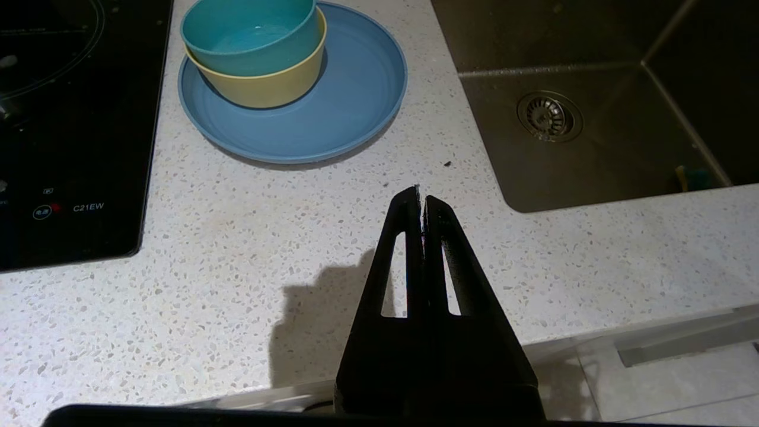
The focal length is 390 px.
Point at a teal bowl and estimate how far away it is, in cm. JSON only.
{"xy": [249, 37], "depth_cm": 37.1}
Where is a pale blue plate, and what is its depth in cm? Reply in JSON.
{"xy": [301, 132], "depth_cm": 34.2}
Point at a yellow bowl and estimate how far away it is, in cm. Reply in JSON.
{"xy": [267, 91], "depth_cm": 32.4}
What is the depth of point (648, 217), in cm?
32.7
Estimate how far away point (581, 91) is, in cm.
71.4
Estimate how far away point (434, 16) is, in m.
0.447
